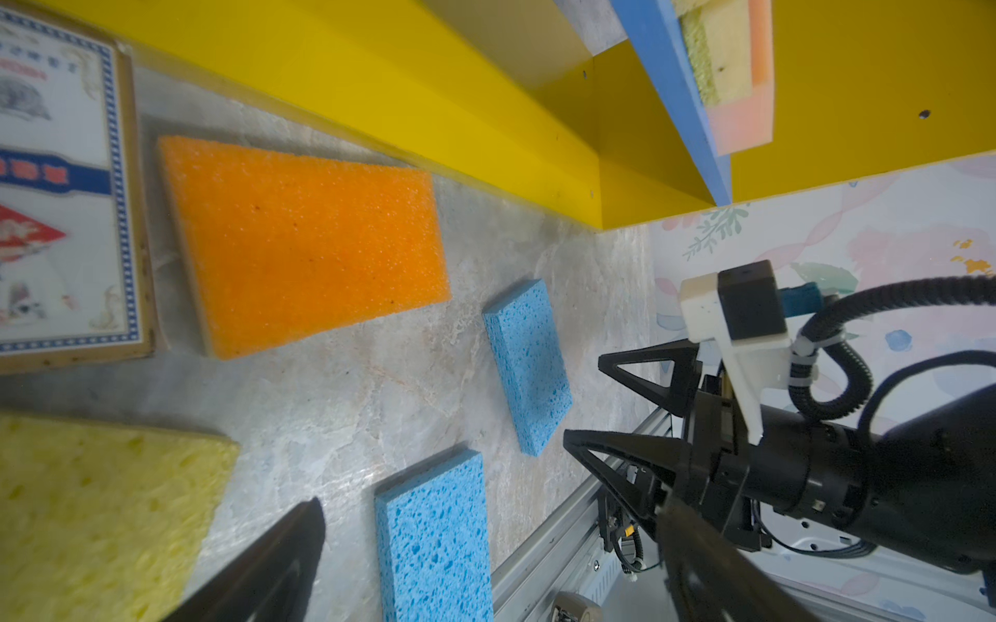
Operator: To swap the places of the peach rectangular foam sponge at (313, 242) and the blue sponge at (520, 327), which way in the image must the blue sponge at (520, 327) move, right or left?
Robot: left
Operator: Sorting the blue sponge at (520, 327) and the peach rectangular foam sponge at (313, 242) by pixel x in ascending order, which comes first, the peach rectangular foam sponge at (313, 242) or the blue sponge at (520, 327)?
Robot: the peach rectangular foam sponge
